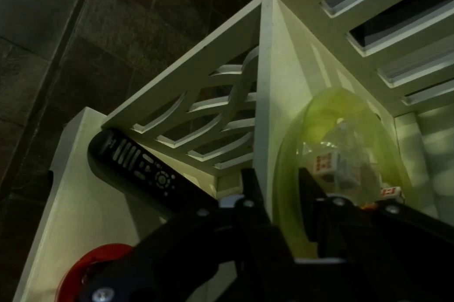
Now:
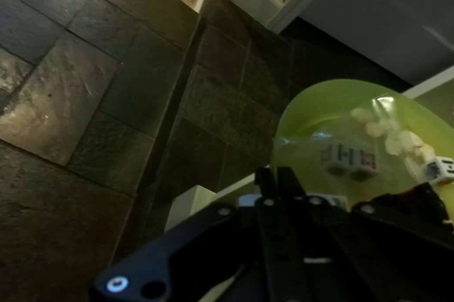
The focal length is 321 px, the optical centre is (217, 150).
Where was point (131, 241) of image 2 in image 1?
[14, 172]
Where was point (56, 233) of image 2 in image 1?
out of view
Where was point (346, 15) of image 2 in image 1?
out of view
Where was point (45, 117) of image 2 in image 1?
out of view
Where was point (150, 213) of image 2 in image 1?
[34, 140]
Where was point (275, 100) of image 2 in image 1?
[193, 26]
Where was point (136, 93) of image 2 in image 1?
[25, 6]
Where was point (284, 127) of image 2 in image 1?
moved
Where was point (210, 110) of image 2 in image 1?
[113, 29]
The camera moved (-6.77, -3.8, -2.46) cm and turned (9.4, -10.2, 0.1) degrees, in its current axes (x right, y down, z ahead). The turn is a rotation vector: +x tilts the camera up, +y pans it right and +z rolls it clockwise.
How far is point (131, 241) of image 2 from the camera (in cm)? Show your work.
Match in image 1: (14, 172)
Lens distortion: small
With the camera's turn undone = (14, 172) rotated by (-9.4, 10.2, -0.1) degrees = (83, 222)
Disparity in x = 83 - 131 = -48 px
Pixels from centre = 83 - 217 = -134 px
Depth = (focal length · move right - pixels from centre · move ahead) / disparity = (321 · (-6.77) - (-134) · (-2.46)) / (-48) = (-2173.17 - 329.64) / (-48) = -2502.81 / (-48) = 52.1 cm
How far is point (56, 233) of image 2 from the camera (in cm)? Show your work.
Match in image 1: out of view, so can't triangulate
Estimated depth ≈ 54.8 cm
